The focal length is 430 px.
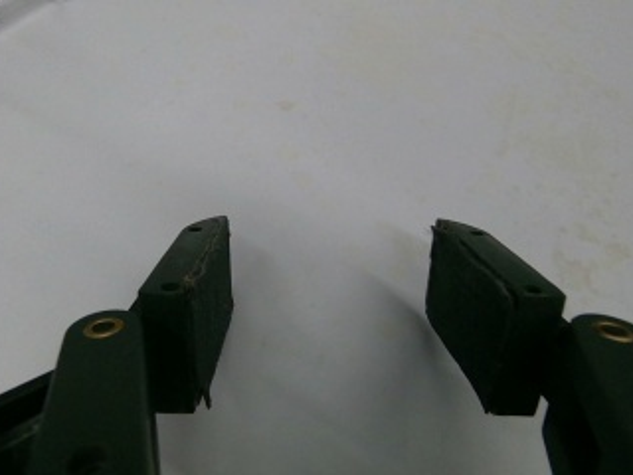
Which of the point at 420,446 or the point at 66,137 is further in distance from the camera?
the point at 66,137

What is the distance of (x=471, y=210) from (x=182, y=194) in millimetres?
92

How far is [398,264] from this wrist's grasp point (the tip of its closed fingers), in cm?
2.6

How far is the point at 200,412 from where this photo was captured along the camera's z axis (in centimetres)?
9.9

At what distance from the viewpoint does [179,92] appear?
149mm

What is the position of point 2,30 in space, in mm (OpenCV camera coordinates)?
(-115, -76, 151)

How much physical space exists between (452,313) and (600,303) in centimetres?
7.1

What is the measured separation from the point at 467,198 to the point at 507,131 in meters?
0.039

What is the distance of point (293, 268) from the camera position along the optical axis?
0.399 feet

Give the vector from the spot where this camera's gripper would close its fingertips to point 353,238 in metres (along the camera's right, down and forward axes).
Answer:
(0.008, -0.008, 0.017)

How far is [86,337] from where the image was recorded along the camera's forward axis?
6.1 cm

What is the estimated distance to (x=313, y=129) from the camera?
14.9 centimetres

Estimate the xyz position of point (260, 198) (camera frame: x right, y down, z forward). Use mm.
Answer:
(-17, -12, 131)

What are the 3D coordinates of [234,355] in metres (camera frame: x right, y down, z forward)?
(-0.021, 0.030, 0.107)

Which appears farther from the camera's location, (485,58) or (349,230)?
(485,58)

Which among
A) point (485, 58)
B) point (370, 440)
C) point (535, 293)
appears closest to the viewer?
point (535, 293)

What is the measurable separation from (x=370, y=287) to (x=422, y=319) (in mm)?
18

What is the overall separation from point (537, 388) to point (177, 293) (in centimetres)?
6.3

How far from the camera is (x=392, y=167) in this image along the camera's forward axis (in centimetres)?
14.6

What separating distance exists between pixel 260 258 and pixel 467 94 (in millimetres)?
109

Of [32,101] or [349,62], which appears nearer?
[32,101]

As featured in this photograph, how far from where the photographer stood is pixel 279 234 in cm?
12.6

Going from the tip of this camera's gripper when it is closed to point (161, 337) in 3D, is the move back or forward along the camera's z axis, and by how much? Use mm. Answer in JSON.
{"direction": "back", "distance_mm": 44}

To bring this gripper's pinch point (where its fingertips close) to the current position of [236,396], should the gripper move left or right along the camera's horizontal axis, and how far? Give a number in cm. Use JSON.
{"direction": "left", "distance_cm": 2.3}

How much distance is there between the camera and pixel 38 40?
0.496 ft

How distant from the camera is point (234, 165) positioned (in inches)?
5.36

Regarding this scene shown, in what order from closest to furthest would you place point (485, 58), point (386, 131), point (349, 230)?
point (349, 230) < point (386, 131) < point (485, 58)
